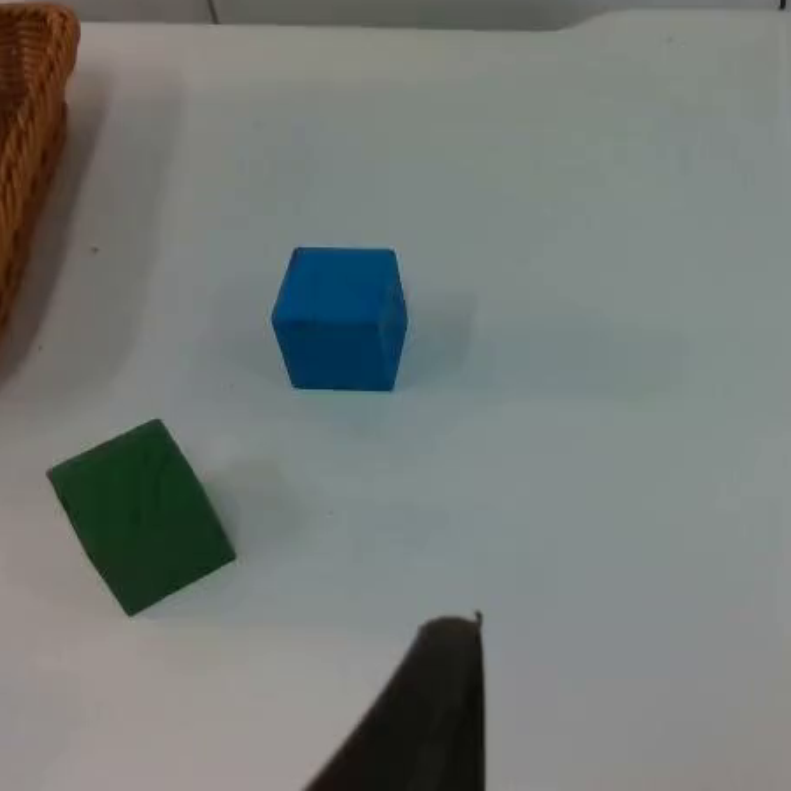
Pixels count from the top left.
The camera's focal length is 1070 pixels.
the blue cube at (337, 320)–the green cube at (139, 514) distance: 12 cm
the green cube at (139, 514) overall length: 7 cm
